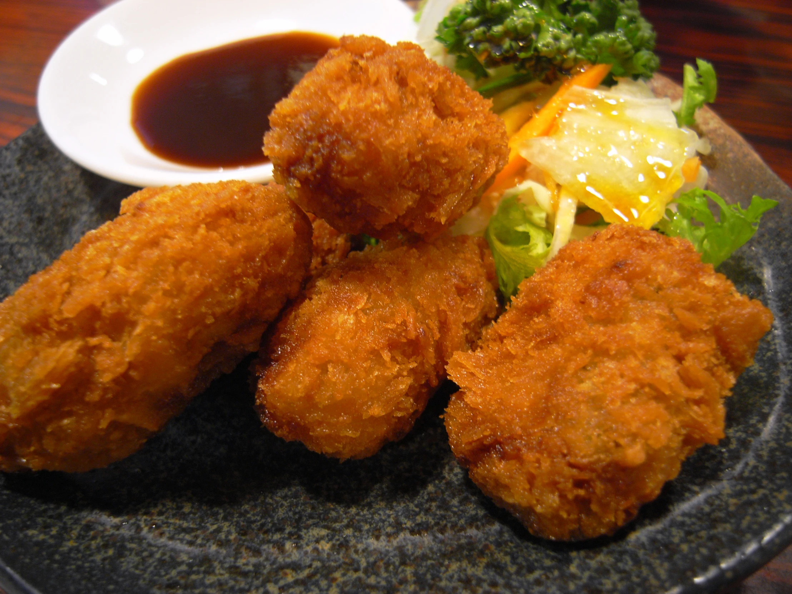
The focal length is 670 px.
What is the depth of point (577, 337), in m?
0.125
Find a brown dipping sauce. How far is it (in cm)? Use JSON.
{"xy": [222, 98], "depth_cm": 22.1}
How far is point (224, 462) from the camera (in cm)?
14.3
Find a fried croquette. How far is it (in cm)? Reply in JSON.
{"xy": [599, 382], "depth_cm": 11.9}
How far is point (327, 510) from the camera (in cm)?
13.4
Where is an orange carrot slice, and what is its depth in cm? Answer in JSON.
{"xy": [544, 124], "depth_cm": 18.3}
